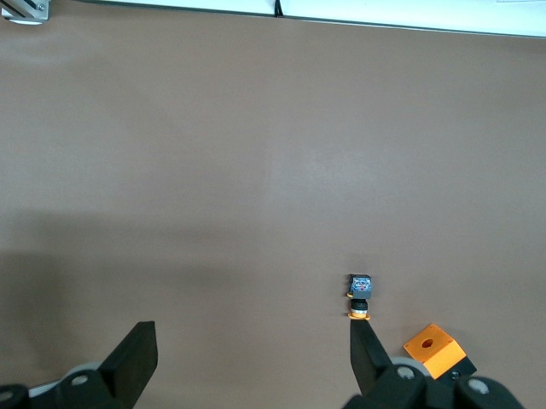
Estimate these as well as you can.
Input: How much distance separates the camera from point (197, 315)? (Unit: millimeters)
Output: 606 mm
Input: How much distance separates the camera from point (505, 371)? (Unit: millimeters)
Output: 617 mm
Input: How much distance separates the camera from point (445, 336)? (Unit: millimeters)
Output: 565 mm
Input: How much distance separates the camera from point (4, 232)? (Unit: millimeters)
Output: 596 mm
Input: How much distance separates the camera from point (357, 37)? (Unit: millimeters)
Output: 595 mm
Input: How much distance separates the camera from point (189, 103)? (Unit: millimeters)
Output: 593 mm
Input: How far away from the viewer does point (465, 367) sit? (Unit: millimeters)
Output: 540 mm
